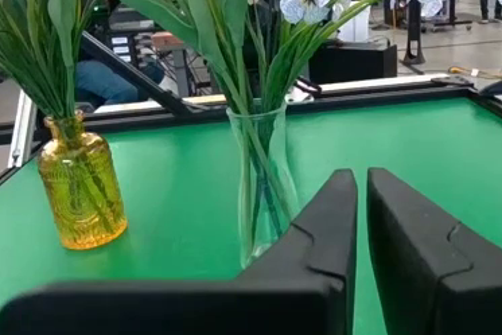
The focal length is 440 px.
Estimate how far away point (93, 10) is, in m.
0.403
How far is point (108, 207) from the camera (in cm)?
44.4
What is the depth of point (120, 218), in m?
0.462
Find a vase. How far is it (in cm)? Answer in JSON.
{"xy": [74, 163], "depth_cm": 41.3}
